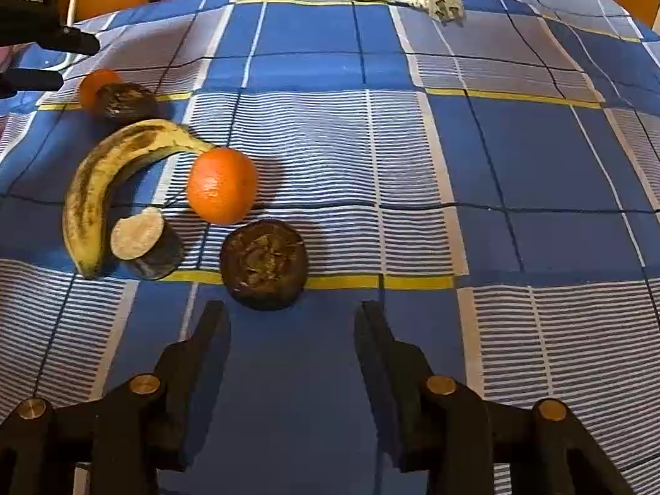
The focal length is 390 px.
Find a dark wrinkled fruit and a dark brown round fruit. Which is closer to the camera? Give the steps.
Dark wrinkled fruit: pixel (119, 101), depth ≈ 25.7 cm
Dark brown round fruit: pixel (263, 260), depth ≈ 17.4 cm
Depths: 17.4 < 25.7
Closer: dark brown round fruit
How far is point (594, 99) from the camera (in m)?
0.252
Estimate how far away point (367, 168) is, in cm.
23.1
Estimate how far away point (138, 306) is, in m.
0.188
